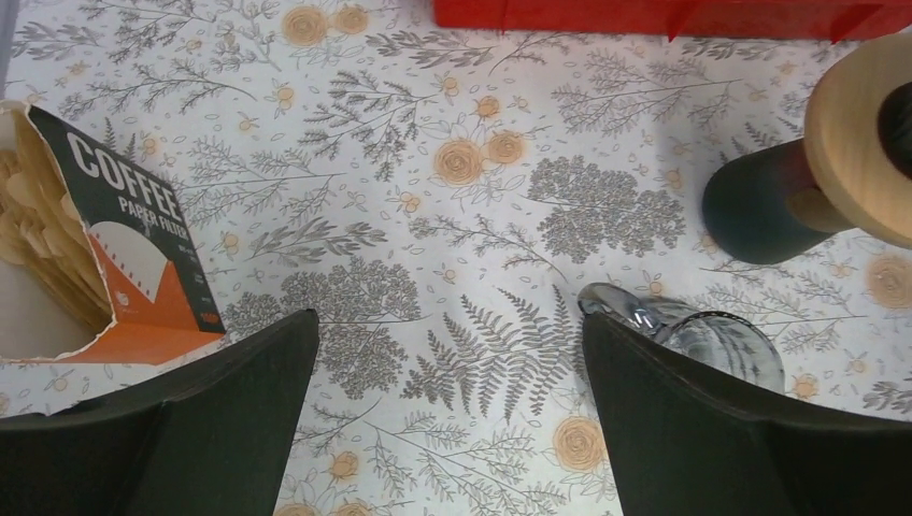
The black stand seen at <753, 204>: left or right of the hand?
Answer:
right
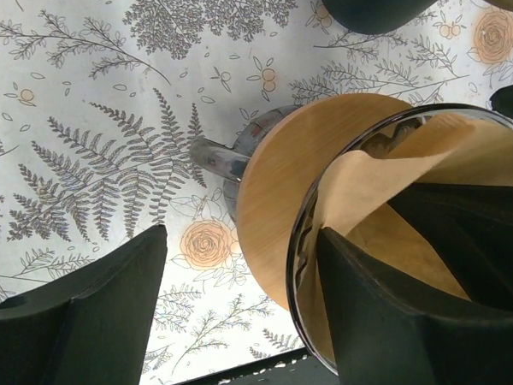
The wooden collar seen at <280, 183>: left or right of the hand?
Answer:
right
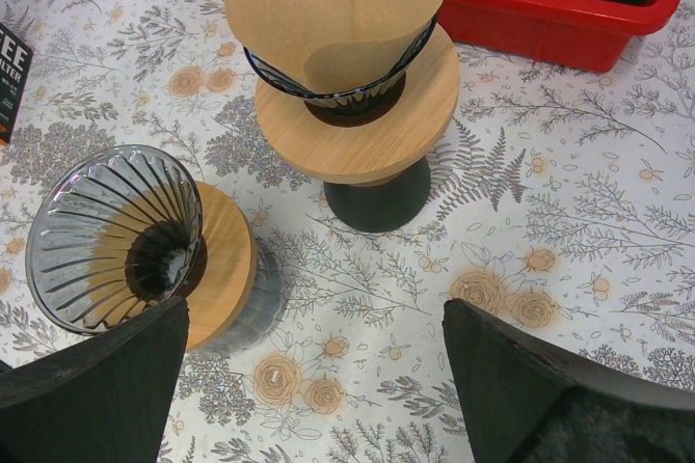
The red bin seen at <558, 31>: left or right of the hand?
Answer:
right
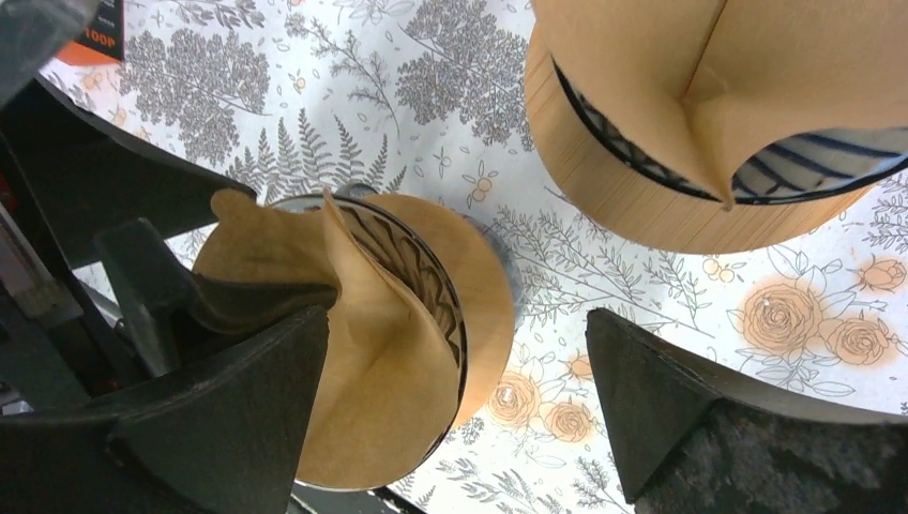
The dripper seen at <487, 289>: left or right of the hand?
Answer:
right
